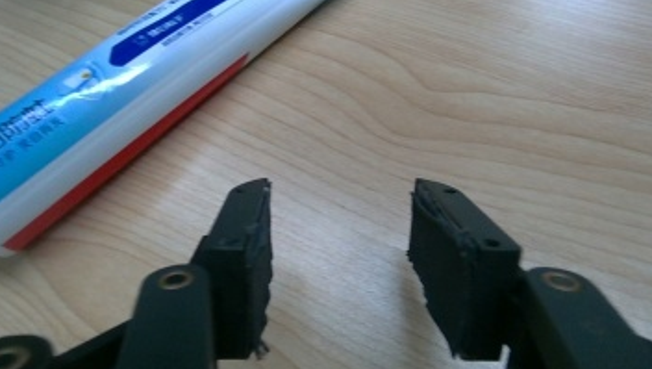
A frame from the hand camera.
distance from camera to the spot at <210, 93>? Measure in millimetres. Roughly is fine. 161mm.
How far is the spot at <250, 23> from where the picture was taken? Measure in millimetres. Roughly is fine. 158mm.
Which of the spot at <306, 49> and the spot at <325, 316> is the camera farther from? The spot at <306, 49>.
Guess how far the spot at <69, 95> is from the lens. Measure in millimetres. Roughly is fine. 128mm.
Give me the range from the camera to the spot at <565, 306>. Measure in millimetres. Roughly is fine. 63mm.
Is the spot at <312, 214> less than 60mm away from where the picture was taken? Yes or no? No.
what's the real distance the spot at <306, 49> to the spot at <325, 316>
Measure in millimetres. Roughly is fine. 113mm.
